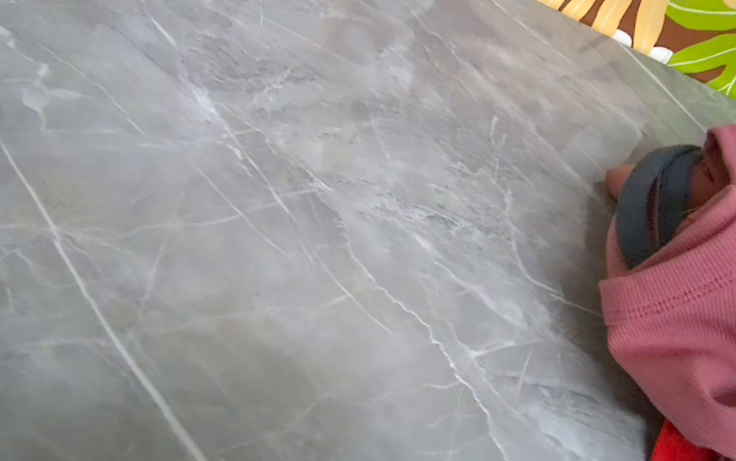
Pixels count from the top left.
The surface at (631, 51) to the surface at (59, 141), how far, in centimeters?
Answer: Around 48.5 cm
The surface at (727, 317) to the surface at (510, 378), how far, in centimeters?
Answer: Around 9.6 cm
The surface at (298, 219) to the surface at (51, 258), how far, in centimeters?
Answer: Around 10.4 cm
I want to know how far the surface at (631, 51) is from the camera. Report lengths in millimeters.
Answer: Around 527 mm
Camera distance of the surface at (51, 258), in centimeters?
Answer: Around 21.0 cm
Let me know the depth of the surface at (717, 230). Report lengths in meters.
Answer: Around 0.254 m
